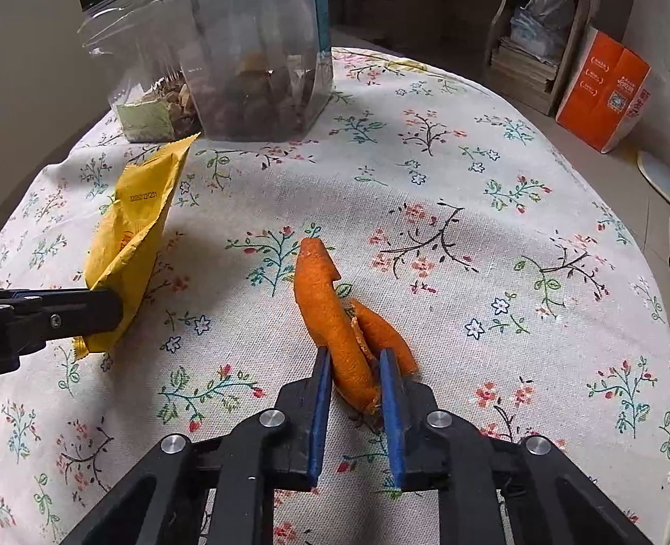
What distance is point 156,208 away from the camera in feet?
0.470

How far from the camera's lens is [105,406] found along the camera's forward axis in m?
0.124

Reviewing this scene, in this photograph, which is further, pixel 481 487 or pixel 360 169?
pixel 360 169

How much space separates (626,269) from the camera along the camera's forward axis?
5.57 inches

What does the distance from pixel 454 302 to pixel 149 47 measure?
261 mm

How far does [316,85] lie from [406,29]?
1068 mm

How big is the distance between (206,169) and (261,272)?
0.081 m

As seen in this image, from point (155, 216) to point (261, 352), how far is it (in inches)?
3.39

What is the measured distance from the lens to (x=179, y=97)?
218 millimetres

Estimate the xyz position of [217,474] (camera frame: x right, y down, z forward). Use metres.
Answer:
(-0.030, 0.050, 0.066)

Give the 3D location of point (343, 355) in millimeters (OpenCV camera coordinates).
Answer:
(3, 29, 112)

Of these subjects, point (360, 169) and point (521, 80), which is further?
point (521, 80)

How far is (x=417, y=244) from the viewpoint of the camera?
0.158 metres

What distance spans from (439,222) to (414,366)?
7.3 cm

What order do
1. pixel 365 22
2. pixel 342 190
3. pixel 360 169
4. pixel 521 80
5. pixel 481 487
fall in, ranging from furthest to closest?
pixel 365 22 > pixel 521 80 > pixel 360 169 > pixel 342 190 > pixel 481 487

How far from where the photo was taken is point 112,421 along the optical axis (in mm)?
120

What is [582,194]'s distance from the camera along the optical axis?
0.177 meters

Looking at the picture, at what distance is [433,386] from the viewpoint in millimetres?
123

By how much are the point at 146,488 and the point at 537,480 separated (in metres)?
0.089

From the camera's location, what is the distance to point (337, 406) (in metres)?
0.122

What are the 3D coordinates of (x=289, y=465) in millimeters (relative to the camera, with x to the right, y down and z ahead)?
(-11, 45, 66)

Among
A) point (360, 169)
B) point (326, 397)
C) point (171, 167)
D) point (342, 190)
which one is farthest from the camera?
point (360, 169)

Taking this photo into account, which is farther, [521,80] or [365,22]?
[365,22]
